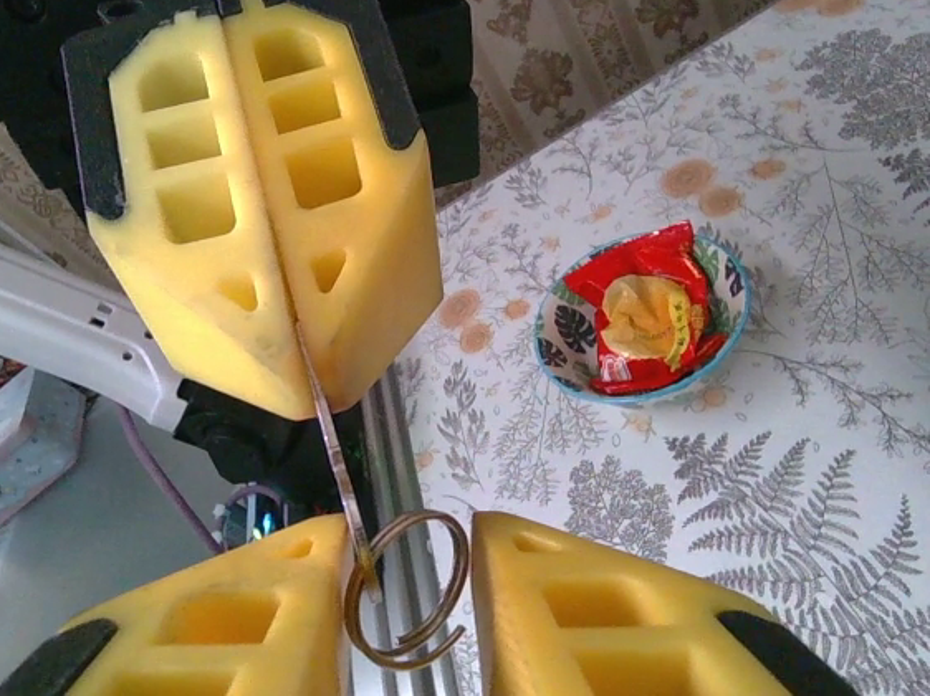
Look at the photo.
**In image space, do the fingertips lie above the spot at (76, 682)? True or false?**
True.

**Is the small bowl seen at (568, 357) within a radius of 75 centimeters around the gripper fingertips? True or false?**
True.

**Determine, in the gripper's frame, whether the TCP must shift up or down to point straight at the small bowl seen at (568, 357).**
Down.

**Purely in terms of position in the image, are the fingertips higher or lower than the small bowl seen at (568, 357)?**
Lower.

